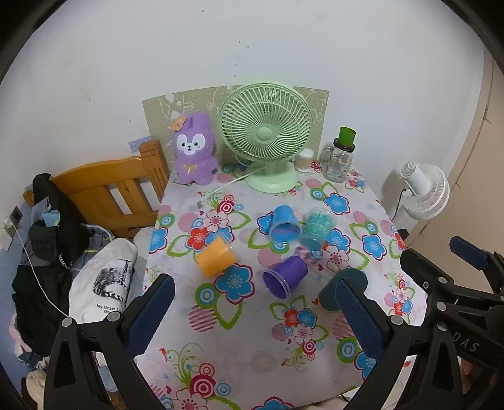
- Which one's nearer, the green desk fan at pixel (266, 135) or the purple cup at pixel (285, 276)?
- The purple cup
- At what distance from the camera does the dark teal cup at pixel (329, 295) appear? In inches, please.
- 12.6 inches
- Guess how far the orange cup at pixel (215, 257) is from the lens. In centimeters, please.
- 37.7 centimeters
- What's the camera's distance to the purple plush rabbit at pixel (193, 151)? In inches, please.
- 20.8 inches
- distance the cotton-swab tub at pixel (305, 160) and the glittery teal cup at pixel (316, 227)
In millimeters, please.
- 293 millimeters
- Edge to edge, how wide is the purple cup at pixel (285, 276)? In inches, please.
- 2.3 inches
